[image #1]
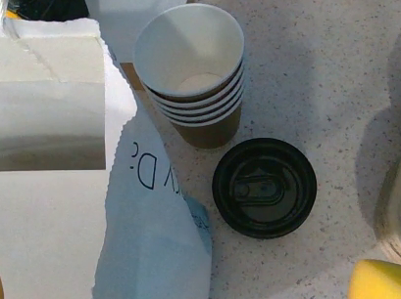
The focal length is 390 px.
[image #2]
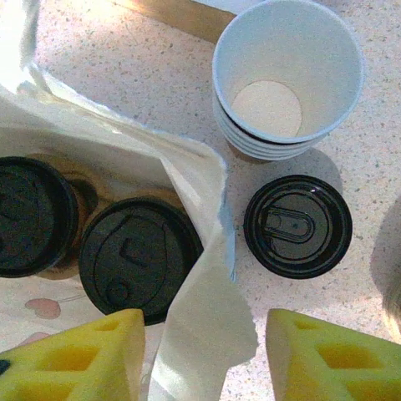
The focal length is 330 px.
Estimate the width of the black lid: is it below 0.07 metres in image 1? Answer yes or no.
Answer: no
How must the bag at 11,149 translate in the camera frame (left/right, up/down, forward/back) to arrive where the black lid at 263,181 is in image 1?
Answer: right by 0.224 metres, down by 0.031 metres and forward by 0.023 metres
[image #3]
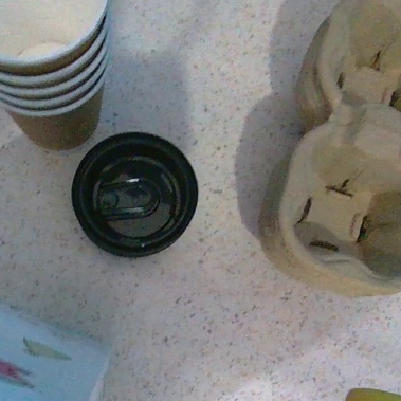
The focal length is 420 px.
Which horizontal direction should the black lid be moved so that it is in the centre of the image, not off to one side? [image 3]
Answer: right
